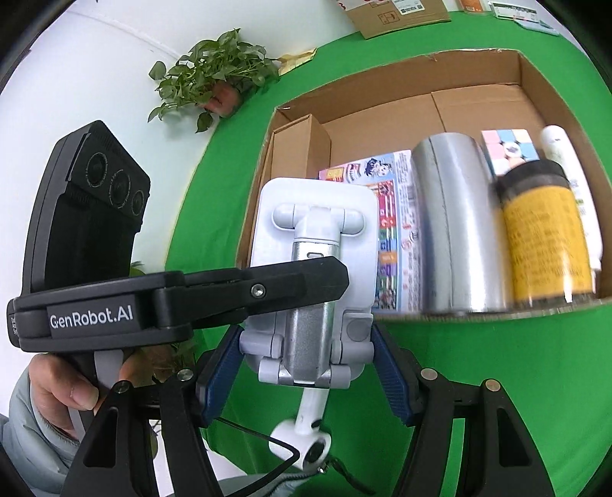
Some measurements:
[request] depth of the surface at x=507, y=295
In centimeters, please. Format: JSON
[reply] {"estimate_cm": 13.1}
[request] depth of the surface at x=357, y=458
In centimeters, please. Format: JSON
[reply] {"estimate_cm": 21.7}
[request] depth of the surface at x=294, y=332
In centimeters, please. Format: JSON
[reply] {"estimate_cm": 10.2}
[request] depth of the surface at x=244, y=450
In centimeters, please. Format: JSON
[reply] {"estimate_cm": 31.7}
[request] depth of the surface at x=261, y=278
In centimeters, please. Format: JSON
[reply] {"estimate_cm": 8.6}
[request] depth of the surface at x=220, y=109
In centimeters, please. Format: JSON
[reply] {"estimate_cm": 66.0}
